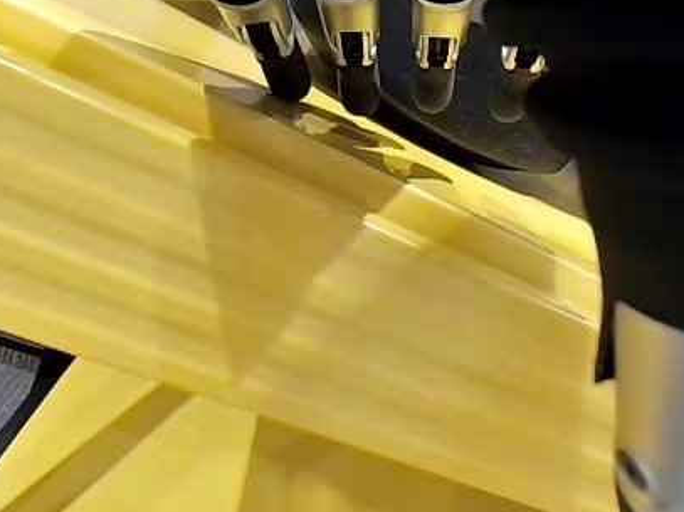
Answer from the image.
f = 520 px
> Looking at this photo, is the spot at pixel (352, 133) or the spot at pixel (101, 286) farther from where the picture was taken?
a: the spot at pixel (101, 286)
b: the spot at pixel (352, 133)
b
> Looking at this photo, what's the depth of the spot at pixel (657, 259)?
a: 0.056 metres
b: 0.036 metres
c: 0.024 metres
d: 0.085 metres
a
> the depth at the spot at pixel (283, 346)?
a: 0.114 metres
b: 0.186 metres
a
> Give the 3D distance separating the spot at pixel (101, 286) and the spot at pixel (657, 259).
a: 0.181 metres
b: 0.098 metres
b
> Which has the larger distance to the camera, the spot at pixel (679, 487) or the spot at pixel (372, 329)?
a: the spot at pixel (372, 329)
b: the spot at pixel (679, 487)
a
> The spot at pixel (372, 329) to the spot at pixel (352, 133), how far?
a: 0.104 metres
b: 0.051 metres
b
